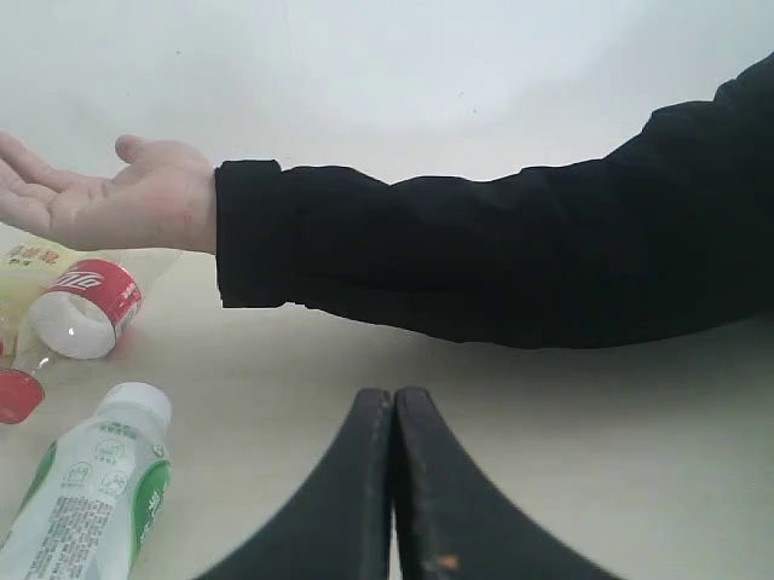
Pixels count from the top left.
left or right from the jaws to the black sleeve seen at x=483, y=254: right
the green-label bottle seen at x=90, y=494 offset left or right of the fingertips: 13.0 centimetres left
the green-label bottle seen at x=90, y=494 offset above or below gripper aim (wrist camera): 11.4 centimetres down
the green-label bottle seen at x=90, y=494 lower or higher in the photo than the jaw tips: lower
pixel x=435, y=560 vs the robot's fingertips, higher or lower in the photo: lower
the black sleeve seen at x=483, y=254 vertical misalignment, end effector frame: 2.8 centimetres down
